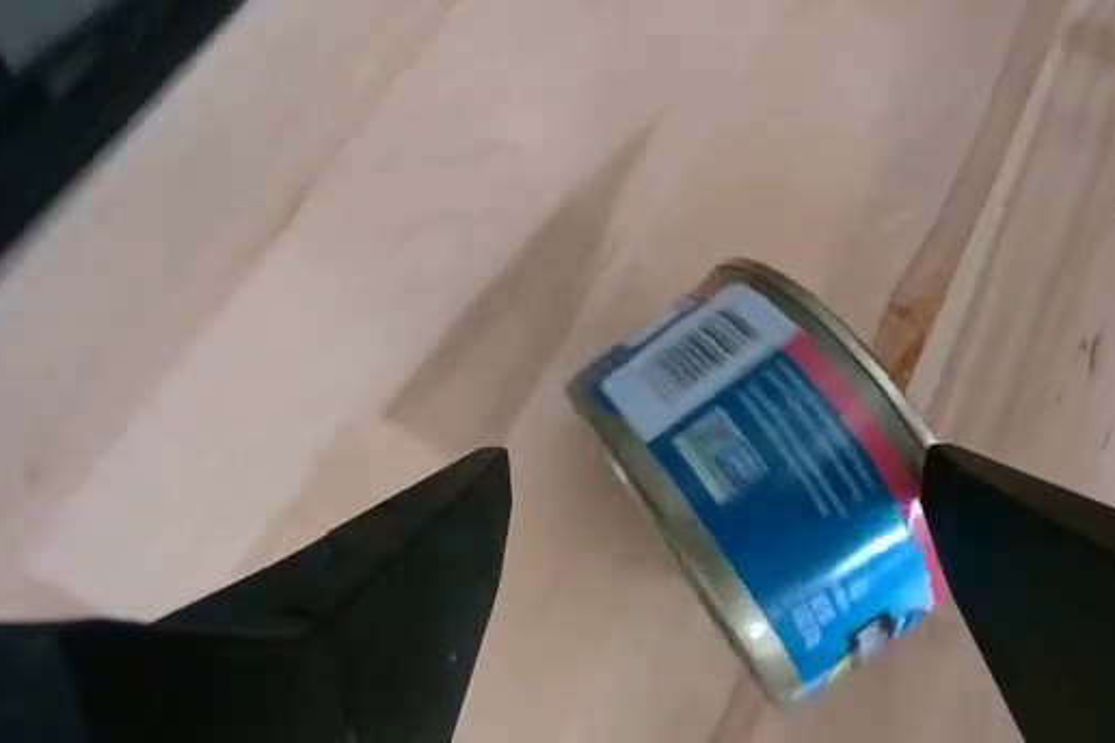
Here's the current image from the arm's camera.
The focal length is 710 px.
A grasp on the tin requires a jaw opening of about 1.8 in.
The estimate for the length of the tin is 2.7 in.
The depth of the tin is 4.3 in.
